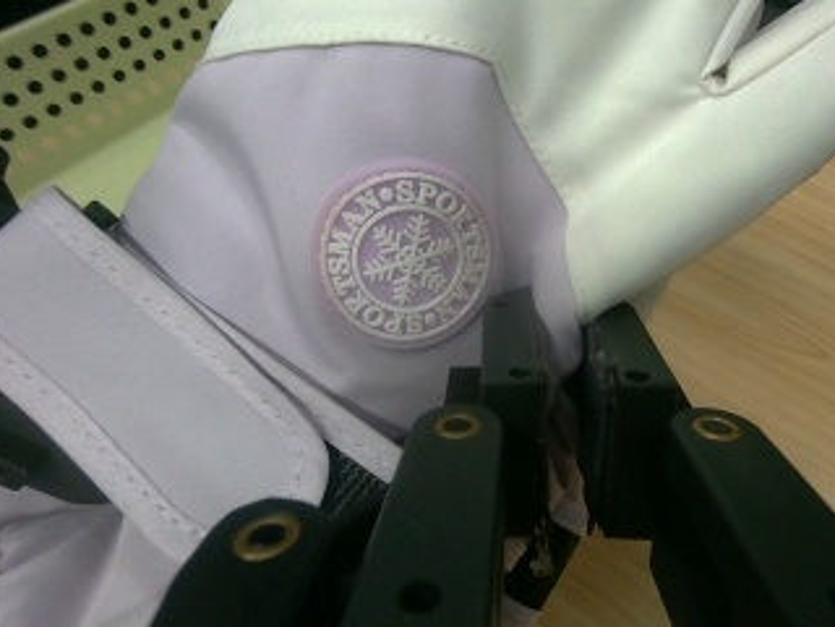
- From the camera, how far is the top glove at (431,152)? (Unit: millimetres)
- 84 mm
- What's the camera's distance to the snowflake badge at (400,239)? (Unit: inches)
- 3.4 in
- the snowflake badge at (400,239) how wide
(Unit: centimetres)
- 2.6 cm
